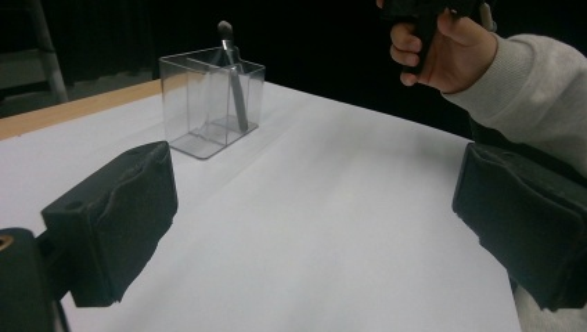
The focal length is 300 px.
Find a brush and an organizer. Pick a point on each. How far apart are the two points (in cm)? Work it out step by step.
Brush: pixel (233, 78), depth ≈ 33.5 cm
Organizer: pixel (209, 101), depth ≈ 31.4 cm
Gap in the image plane ≈ 3.7 cm
Depth gap = 33.5 - 31.4 = 2.1 cm
Total distance = √(gap in the image plane² + depth gap²) = √(3.7² + 2.1²) = 4.3 cm
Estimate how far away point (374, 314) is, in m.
0.208
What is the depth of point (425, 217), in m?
0.312
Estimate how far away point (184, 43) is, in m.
1.214
